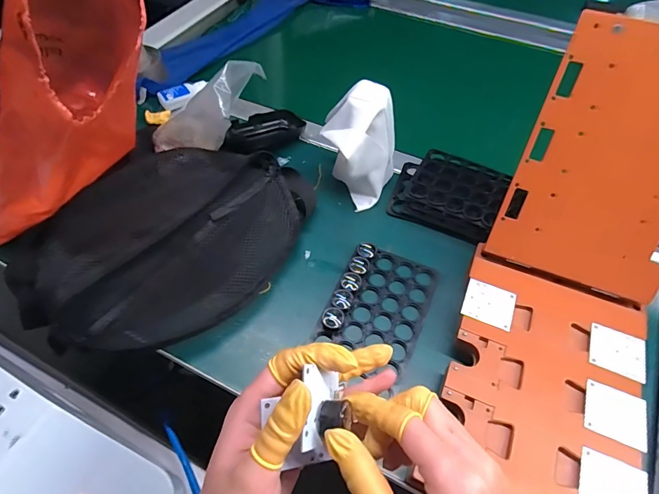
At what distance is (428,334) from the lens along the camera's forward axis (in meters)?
0.41

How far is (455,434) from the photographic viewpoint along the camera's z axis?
21.9cm

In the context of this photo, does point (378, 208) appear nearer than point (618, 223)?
No

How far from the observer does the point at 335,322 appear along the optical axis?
40.4cm

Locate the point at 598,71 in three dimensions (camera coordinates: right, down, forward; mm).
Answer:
(240, -157, 357)

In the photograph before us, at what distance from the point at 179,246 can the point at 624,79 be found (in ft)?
1.52

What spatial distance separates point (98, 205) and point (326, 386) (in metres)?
0.34

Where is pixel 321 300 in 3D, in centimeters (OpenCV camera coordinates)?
(-0.9, 5.9, 44.2)

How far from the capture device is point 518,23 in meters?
0.82

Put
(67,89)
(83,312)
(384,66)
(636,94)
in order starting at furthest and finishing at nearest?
(384,66) → (67,89) → (83,312) → (636,94)

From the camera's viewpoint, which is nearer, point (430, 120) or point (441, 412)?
point (441, 412)

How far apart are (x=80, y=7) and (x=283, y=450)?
493 mm

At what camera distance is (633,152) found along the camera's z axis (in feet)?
1.20

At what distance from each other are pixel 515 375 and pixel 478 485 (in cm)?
19.3

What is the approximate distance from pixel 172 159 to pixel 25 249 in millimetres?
188

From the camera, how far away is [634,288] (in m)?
0.39

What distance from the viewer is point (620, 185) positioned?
375 mm

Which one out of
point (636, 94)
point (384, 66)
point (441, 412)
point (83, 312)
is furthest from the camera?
point (384, 66)

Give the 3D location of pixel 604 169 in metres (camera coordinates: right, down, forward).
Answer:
(0.258, -0.073, 0.375)

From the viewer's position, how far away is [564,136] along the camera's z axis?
1.233 ft

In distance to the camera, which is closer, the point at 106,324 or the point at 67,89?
the point at 106,324

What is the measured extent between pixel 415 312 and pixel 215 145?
0.33 m

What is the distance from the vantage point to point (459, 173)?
20.37 inches
